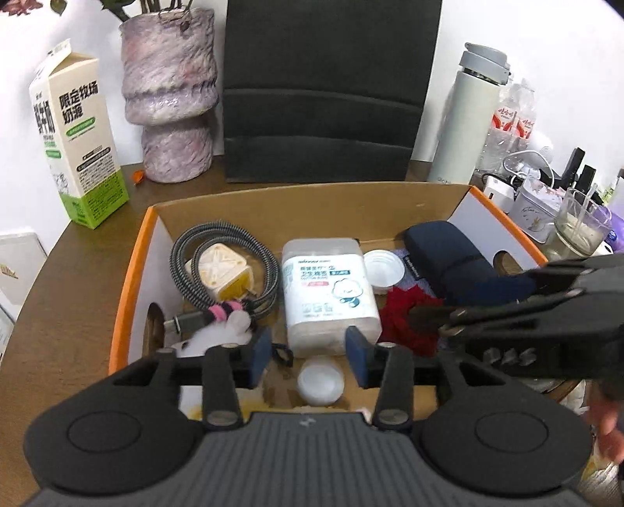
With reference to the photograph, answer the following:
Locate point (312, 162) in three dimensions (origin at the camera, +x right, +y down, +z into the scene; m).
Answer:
(0.004, -0.129, 0.367)

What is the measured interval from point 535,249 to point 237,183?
1.173 ft

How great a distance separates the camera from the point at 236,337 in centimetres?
16.3

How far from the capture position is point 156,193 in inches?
13.59

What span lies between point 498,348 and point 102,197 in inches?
15.46

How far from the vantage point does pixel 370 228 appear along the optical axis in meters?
0.286

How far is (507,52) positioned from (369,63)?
12.88 inches

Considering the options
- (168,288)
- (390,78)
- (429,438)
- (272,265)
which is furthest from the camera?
(390,78)

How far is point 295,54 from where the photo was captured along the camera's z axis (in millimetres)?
271

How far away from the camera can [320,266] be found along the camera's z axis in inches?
8.22

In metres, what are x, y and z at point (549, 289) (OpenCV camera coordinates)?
(0.151, 0.018, 0.136)

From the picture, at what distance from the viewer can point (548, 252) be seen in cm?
30.6

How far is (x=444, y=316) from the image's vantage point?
149 mm

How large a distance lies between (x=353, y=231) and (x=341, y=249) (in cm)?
6.9

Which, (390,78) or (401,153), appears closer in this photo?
(390,78)

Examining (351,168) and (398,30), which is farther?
(351,168)

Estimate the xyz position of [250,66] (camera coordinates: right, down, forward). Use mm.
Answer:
(-67, -222, 275)

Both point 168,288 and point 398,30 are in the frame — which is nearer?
point 168,288

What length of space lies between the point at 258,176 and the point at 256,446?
35.8cm

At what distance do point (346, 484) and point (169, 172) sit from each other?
1.311 ft

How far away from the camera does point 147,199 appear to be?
33.4 cm

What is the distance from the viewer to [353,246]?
0.225 m

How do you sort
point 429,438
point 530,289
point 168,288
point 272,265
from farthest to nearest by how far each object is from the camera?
point 272,265 > point 168,288 > point 530,289 > point 429,438
